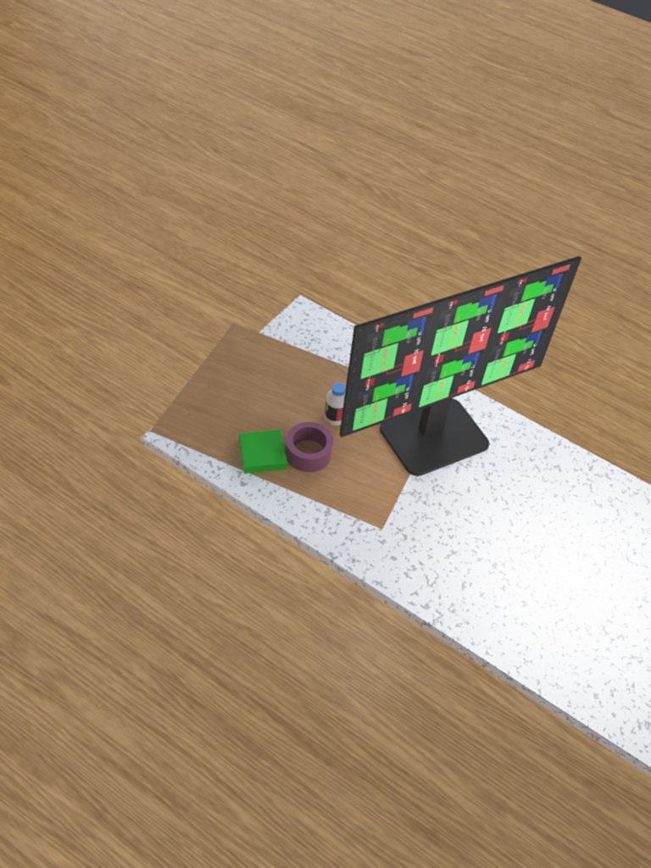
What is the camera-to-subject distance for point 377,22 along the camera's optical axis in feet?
17.14

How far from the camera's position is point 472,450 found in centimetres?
206.6

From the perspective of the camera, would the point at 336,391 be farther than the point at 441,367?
Yes

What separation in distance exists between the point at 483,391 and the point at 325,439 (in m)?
1.58

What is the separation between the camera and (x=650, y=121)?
4.76 metres

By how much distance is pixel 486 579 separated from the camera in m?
1.87

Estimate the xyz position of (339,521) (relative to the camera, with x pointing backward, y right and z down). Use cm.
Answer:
(-193.0, 3.0, 18.9)

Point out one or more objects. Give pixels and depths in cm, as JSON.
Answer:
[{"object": "monitor", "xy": [449, 363], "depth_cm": 188.4}]

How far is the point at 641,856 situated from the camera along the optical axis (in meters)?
2.43

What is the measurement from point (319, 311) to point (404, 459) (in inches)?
20.44

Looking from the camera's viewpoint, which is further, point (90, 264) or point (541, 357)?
point (90, 264)

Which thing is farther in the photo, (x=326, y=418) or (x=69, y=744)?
(x=69, y=744)

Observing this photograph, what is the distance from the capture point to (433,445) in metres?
2.07

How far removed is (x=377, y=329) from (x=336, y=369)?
53.4 cm

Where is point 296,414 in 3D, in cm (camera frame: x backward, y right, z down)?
(-210.9, -6.9, -4.7)

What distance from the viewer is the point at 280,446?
79.31 inches

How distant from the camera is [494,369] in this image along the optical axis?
6.519 feet

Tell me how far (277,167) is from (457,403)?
2.49 meters
